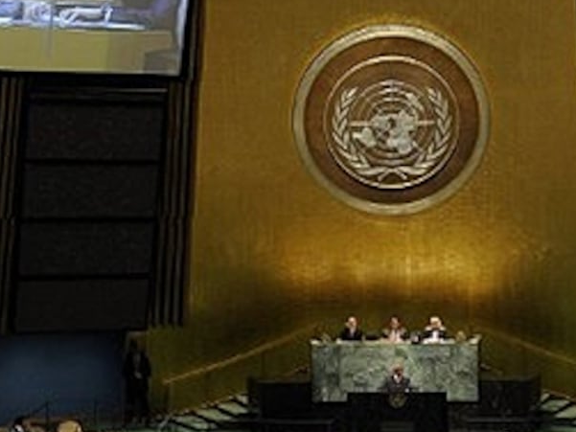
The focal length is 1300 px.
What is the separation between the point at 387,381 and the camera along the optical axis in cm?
2004

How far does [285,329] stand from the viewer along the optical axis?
944 inches

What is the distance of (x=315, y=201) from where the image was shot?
2419cm

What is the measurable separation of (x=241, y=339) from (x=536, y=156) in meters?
6.31

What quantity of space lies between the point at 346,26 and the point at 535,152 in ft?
13.8

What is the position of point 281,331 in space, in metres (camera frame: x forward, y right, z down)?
(23.98, -0.12, 2.13)

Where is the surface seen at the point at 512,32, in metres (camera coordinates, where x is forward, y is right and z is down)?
(23.66, 4.10, -3.37)

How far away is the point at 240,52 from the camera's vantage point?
939 inches

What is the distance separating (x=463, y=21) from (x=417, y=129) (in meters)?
2.16

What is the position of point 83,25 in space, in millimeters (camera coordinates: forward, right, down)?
(20528, -3170, -2969)

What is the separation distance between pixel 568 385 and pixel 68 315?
8.91 m

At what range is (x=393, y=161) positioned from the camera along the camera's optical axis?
2412cm

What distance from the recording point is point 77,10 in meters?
20.5

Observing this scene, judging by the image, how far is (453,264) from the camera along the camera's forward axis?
946 inches

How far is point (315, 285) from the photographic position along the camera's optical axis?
79.2 ft

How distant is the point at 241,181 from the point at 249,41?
101 inches

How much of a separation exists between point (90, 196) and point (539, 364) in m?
8.60

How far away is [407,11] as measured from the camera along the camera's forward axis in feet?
78.9
